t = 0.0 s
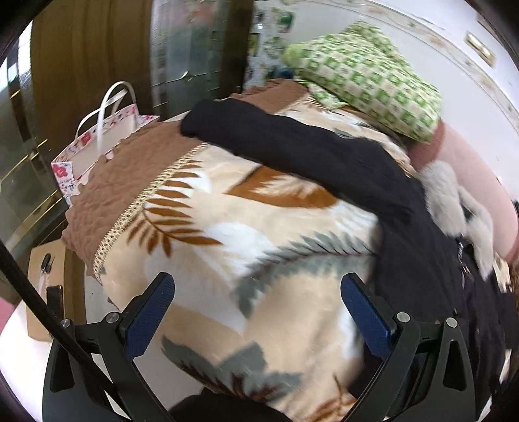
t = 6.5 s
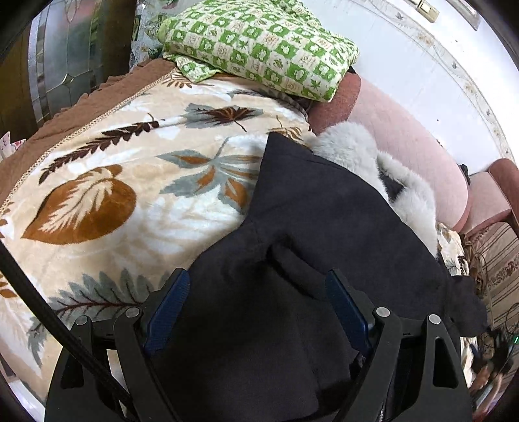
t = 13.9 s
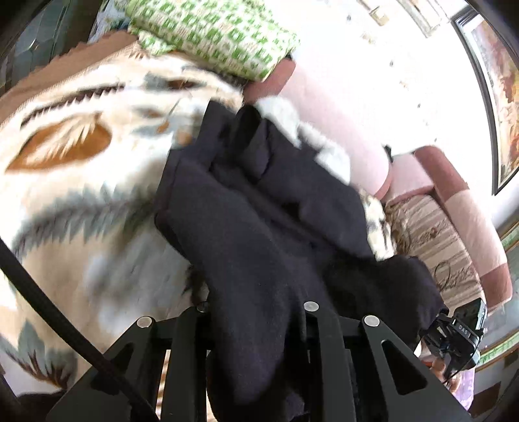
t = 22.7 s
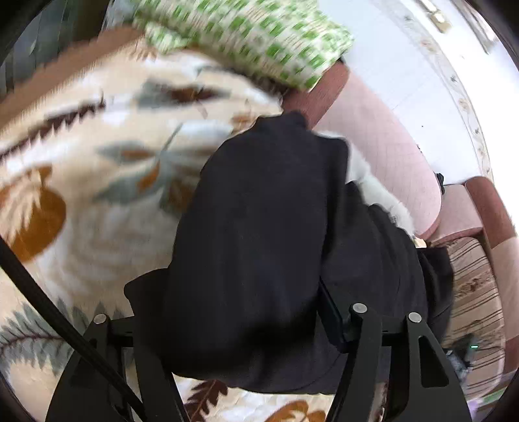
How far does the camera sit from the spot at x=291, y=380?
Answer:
roughly 0.081m
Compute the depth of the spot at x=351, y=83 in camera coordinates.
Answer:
roughly 0.392m
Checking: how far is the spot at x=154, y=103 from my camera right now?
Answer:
roughly 0.232m
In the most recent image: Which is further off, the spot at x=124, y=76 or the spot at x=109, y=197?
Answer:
the spot at x=124, y=76
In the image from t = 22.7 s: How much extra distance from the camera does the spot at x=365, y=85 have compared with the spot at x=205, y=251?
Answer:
roughly 0.341m
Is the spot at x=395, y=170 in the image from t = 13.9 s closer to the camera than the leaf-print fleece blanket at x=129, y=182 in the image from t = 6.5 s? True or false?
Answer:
false
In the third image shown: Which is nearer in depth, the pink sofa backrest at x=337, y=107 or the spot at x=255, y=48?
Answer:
the spot at x=255, y=48
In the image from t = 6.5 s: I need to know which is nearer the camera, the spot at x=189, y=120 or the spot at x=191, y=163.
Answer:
the spot at x=191, y=163
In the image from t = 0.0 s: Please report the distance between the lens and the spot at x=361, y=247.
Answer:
roughly 0.237m
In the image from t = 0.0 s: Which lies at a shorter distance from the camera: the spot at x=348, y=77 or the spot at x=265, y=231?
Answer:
the spot at x=265, y=231
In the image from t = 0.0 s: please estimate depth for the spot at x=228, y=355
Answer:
roughly 0.150m
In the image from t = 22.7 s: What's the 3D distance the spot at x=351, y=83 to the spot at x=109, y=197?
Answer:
roughly 0.557m
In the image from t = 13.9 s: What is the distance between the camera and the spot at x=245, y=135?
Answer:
roughly 0.245m
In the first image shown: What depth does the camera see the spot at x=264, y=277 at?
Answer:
roughly 0.195m
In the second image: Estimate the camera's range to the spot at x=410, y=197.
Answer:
roughly 0.330m
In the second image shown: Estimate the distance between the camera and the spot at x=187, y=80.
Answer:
roughly 0.392m
